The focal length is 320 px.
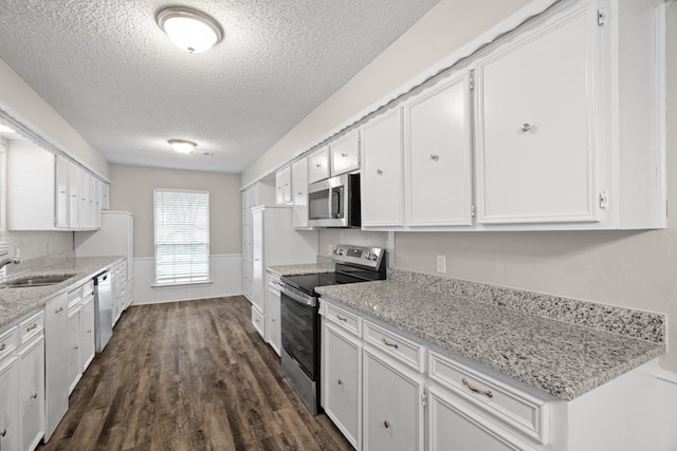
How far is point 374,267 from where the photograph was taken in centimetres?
268

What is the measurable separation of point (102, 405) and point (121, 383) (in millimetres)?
347

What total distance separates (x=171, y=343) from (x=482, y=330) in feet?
12.4

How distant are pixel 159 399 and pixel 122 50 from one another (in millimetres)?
2662

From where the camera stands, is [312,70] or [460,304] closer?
[460,304]

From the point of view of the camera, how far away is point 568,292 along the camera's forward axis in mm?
1441

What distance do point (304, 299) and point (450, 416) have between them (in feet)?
4.62

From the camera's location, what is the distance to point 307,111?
3.50 metres

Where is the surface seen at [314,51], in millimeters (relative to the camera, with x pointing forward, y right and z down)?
(2324, -172, -1262)

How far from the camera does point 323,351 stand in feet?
7.53

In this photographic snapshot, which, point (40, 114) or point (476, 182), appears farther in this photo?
point (40, 114)

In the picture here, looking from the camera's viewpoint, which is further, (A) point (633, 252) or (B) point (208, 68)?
(B) point (208, 68)

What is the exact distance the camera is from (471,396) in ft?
3.82

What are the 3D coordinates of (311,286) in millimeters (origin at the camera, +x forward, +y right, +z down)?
(2521, -212, 481)

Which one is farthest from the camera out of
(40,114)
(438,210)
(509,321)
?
(40,114)

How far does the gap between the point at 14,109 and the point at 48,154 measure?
766mm

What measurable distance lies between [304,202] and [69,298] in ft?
7.15

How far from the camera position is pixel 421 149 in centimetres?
184

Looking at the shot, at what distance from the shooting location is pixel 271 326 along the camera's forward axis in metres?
3.62

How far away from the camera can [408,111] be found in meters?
1.94

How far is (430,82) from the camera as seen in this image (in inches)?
75.5

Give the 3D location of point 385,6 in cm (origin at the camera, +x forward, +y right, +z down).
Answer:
(188, 28, -128)

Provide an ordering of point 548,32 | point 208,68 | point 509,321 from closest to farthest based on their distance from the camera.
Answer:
point 548,32 → point 509,321 → point 208,68
